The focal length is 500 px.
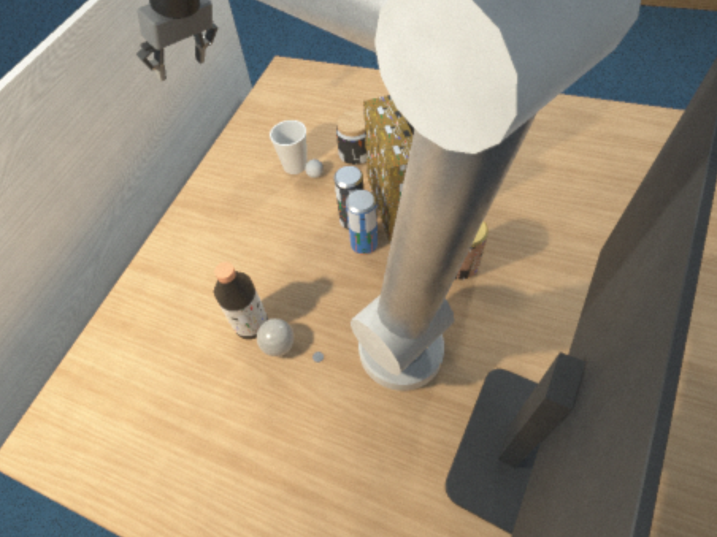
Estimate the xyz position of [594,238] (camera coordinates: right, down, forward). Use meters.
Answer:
(0.427, -0.056, 0.959)

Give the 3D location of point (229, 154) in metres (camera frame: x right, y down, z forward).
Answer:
(-0.306, -0.269, 1.140)

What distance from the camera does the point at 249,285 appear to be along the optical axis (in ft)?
2.569

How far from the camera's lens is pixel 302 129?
104.5cm

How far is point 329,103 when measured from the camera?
121.5cm

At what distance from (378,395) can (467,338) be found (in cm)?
18.0

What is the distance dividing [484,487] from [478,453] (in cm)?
4.5

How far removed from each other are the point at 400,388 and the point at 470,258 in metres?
0.248

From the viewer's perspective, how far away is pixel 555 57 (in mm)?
272

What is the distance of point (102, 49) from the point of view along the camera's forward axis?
0.909 metres

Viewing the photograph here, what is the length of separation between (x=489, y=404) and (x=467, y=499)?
143 millimetres

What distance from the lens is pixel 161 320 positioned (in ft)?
2.973

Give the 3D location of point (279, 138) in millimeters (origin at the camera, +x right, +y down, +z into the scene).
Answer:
(-173, -283, 1064)

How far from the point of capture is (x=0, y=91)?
0.739 m

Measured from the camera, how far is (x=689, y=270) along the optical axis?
0.341 metres

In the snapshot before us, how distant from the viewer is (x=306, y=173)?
1.066 metres
